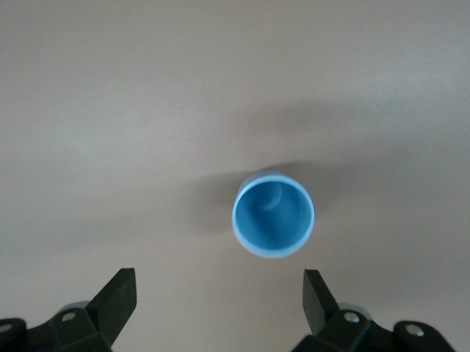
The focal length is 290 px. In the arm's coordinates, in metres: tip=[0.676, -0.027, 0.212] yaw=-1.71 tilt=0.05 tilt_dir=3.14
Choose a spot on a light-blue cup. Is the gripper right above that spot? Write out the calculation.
Light-blue cup: at (273, 213)
Where the gripper would land: (228, 205)
Offset right in the picture ≈ 0.058 m
Offset up in the picture ≈ -0.010 m
Picture right, in the arm's axes = (cos(yaw), sin(yaw)) = (cos(-1.71), sin(-1.71)) = (-0.139, -0.990)
Picture up, in the arm's axes = (-sin(yaw), cos(yaw)) = (0.990, -0.139)
Move = offset right × picture right + offset up × picture up = 0.058 × (-0.139, -0.990) + (-0.010) × (0.990, -0.139) = (-0.018, -0.056) m
Goal = tip + move = (0.676, -0.027) + (-0.018, -0.056) = (0.658, -0.083) m
Length of the move = √((-0.018)² + (-0.056)²) = 0.059 m
Lined up (within 0.02 m)? 0.059 ≥ 0.02, so no
